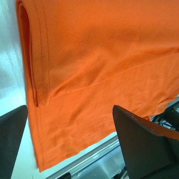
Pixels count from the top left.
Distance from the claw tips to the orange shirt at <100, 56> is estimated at 8.7 cm.
